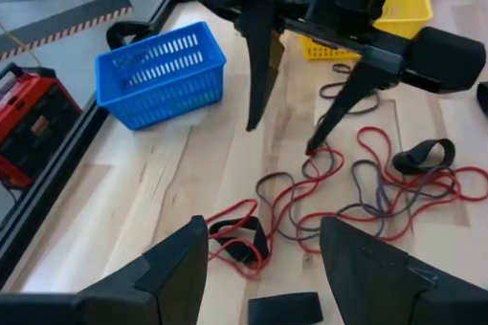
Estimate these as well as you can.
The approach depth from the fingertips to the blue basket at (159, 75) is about 0.362 meters.
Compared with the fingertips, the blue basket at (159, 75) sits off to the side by 0.122 meters left.
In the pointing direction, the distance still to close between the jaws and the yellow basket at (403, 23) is 0.283 meters.
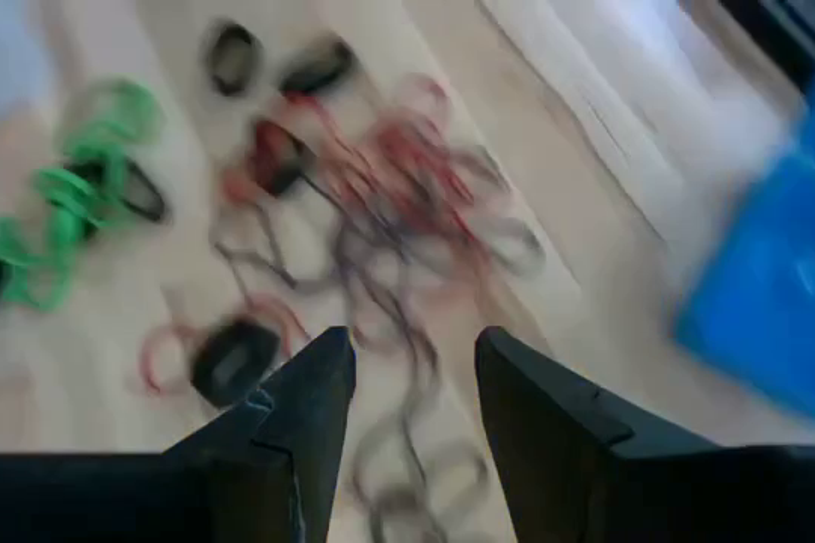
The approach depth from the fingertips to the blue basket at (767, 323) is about 0.134 meters.
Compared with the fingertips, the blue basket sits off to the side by 0.196 meters right.
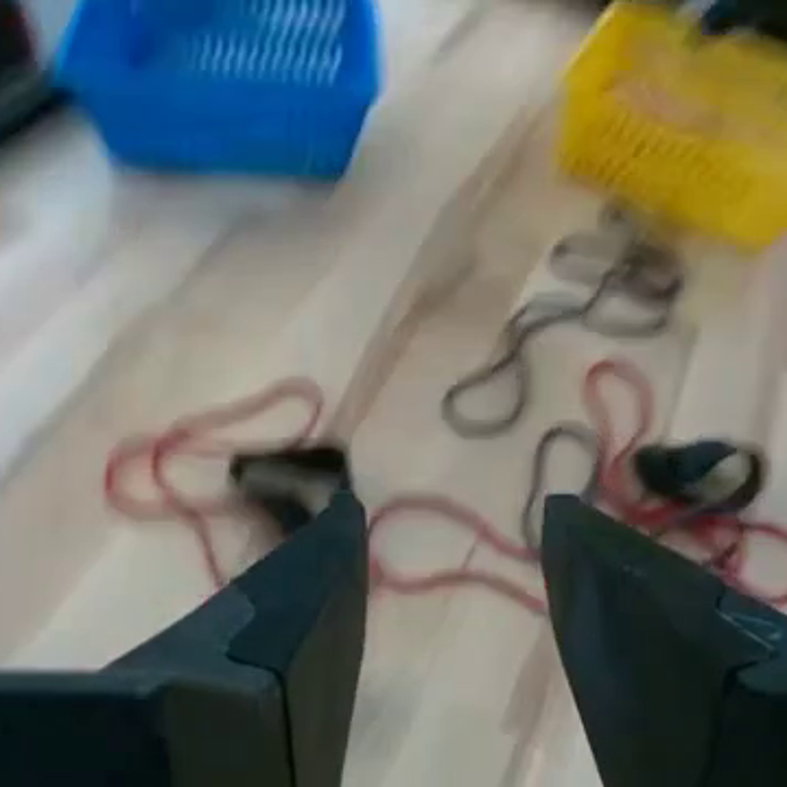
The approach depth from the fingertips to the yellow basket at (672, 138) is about 0.292 meters.
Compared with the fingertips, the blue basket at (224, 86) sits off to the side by 0.089 meters left.
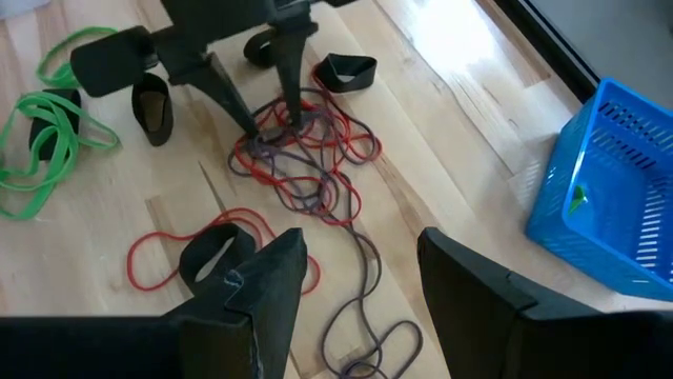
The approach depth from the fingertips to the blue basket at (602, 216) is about 0.168 meters.
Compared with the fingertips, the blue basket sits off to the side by 0.218 meters right.
